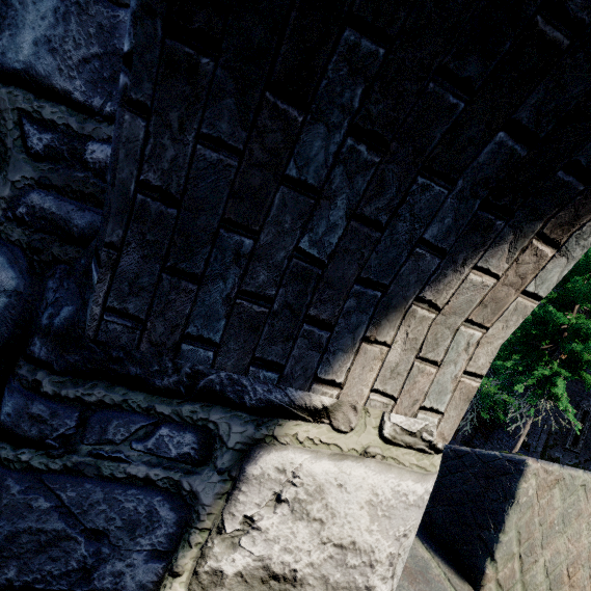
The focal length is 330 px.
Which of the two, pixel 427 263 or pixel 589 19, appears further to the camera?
pixel 427 263

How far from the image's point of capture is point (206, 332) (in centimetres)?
96

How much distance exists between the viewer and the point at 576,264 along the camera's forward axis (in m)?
12.9

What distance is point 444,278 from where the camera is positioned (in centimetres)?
100

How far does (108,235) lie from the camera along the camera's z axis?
33.9 inches

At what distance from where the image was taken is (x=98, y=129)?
922mm

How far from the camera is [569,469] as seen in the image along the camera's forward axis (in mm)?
2210

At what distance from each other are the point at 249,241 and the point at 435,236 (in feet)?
1.71

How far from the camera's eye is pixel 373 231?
2.99 feet

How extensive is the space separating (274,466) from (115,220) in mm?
856

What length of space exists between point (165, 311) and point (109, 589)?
2.80 ft

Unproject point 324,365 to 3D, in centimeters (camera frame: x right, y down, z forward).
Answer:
(9, 22, 105)

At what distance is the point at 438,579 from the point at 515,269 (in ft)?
7.70

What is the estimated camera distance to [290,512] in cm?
108

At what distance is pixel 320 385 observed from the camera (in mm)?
1059

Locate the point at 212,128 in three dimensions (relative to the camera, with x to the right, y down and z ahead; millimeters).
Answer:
(-186, -376, 772)

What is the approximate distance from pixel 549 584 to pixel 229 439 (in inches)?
113

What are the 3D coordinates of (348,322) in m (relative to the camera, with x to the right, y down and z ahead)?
(0.17, 0.09, 1.03)

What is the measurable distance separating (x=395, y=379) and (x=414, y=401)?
4.9 inches

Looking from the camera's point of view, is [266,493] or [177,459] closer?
[177,459]

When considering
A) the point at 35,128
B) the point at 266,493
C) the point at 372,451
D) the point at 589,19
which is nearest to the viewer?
the point at 589,19

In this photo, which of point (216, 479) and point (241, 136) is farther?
point (216, 479)

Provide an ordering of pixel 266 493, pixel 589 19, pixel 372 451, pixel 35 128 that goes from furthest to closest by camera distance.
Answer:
pixel 372 451, pixel 266 493, pixel 35 128, pixel 589 19
